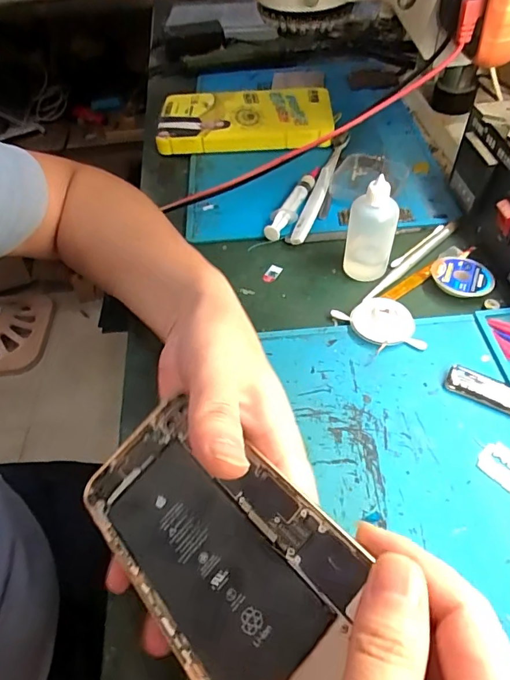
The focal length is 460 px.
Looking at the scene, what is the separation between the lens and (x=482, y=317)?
0.34 metres

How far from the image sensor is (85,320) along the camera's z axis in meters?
1.38

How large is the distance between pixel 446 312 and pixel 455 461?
122mm

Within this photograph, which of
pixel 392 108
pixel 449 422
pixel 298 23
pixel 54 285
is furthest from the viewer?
pixel 54 285

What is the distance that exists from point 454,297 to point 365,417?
0.429 feet

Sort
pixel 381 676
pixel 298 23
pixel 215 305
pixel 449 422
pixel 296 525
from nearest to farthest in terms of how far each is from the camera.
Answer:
pixel 381 676 < pixel 296 525 < pixel 215 305 < pixel 449 422 < pixel 298 23

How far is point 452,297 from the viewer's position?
35.3 cm

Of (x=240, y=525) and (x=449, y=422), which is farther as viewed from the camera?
(x=449, y=422)

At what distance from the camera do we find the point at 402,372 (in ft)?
1.02

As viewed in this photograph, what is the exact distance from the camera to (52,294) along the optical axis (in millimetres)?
1388

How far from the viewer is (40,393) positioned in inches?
50.69

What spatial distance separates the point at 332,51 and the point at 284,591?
687mm

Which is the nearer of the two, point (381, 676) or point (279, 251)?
point (381, 676)

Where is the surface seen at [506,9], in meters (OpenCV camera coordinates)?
(0.149, -0.195, 0.271)

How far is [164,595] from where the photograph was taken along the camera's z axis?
0.633 feet

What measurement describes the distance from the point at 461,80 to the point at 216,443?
0.50 metres

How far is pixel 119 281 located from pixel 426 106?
39.9 cm

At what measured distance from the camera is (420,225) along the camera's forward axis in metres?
0.41

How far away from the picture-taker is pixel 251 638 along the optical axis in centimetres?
17.2

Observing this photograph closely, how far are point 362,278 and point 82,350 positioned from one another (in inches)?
44.88

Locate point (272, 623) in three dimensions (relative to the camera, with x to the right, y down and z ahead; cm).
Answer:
(0.7, 10.6, 17.2)

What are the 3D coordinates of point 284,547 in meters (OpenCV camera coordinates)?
(0.012, 0.084, 0.185)

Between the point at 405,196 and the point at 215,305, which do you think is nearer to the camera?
the point at 215,305
